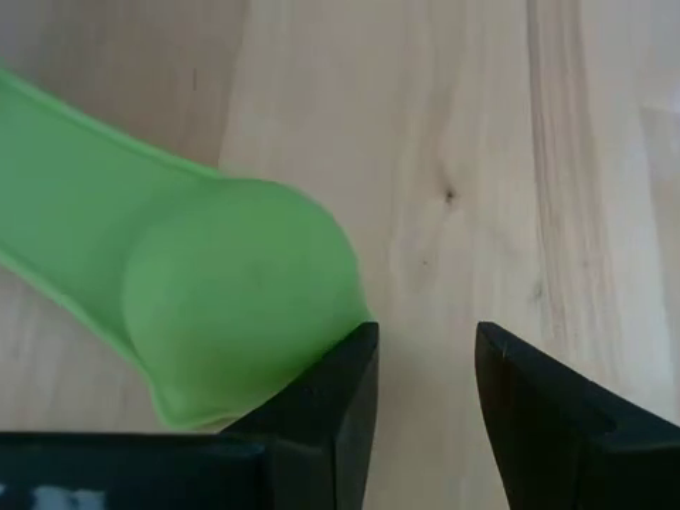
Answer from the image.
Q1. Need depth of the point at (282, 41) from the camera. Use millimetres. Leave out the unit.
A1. 140

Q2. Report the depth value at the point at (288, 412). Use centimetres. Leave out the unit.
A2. 6.4

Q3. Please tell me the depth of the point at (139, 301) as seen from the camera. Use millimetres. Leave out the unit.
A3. 98

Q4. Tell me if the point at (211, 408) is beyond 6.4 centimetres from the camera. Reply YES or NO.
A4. YES.

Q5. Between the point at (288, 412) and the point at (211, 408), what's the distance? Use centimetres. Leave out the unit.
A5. 3.9

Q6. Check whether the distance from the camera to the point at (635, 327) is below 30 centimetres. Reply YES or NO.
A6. YES.

